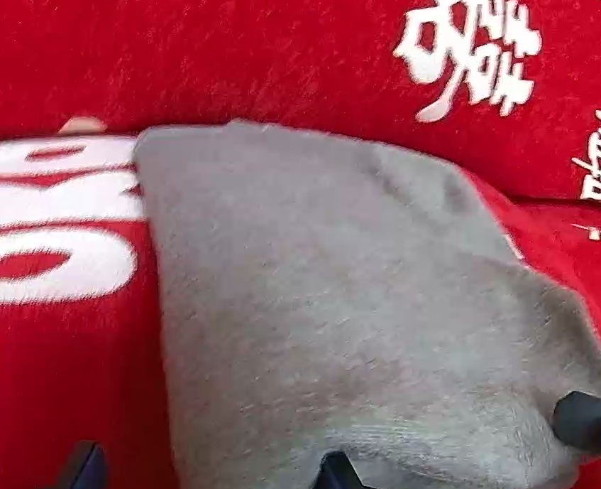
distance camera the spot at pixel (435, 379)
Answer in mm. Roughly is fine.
Depth: 136 mm.
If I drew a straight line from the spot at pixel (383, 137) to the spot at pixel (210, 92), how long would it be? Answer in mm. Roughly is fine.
Around 169 mm.
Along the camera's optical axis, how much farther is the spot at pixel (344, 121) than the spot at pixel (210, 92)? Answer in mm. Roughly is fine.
60 mm farther.
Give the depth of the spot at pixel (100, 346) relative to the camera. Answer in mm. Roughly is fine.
173 mm.
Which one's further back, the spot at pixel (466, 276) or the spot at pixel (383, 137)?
The spot at pixel (383, 137) lies farther out.
